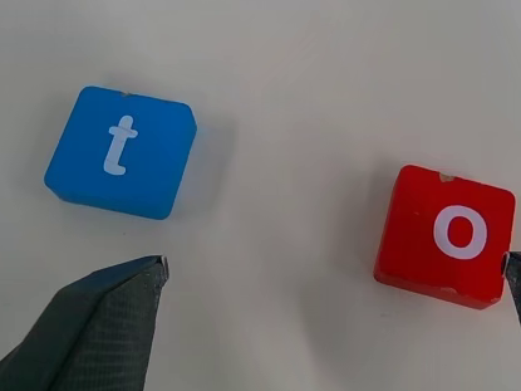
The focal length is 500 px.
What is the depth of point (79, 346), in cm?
6.6
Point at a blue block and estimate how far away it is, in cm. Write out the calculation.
Pixel: (121, 156)
Endpoints: (60, 139), (185, 164)
Span in pixels = sqrt((185 - 60)^2 + (164 - 139)^2) = 127 px
Actual span ≈ 3.6 cm
Depth = focal length * actual span / span in pixels = 500 * 3.6 / 127 = 14.2 cm
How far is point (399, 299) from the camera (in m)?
0.143
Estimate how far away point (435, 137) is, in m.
0.158
